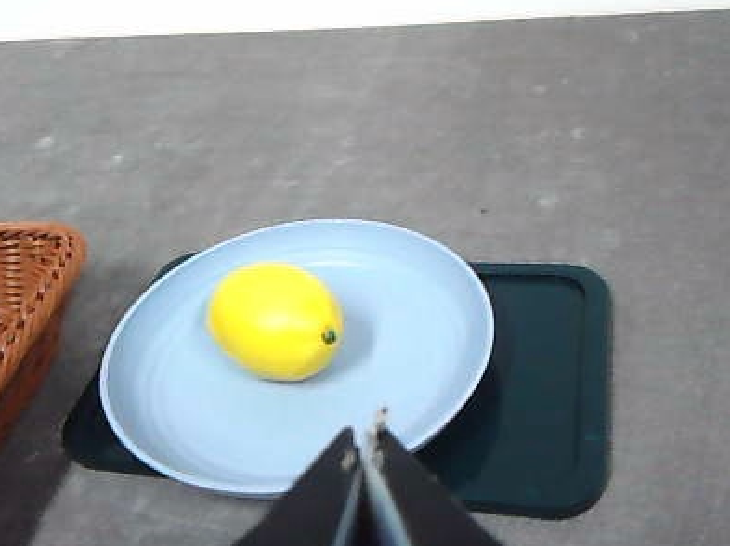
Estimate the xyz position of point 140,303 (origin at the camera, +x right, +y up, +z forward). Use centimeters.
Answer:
(-12.0, -1.6, 44.7)

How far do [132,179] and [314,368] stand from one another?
11.06 inches

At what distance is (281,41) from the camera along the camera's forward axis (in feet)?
2.505

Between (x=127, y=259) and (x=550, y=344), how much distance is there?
0.275 meters

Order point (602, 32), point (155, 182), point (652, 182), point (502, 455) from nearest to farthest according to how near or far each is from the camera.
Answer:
point (502, 455)
point (652, 182)
point (155, 182)
point (602, 32)

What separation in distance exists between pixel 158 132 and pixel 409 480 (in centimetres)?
59.5

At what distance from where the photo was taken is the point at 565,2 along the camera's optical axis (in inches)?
28.33

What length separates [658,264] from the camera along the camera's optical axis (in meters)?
0.468

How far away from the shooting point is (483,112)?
62.0cm

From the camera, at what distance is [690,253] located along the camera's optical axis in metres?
0.471

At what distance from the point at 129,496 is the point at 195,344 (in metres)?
0.087

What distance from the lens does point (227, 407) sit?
41.3 cm

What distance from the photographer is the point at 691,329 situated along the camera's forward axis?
42.7cm

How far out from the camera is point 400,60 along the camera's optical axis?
703mm

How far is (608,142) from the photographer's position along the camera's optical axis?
56.8 cm

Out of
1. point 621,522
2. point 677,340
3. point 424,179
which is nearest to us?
point 621,522

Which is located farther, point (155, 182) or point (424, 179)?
point (155, 182)

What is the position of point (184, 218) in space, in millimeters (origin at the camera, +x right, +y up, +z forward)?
(-121, 37, 564)

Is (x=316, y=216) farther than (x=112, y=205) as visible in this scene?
No

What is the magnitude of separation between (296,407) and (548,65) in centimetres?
38.4

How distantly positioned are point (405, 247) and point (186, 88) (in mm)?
336

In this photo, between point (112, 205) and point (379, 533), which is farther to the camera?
point (112, 205)

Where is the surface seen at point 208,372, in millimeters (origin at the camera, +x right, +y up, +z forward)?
(-80, -51, 430)
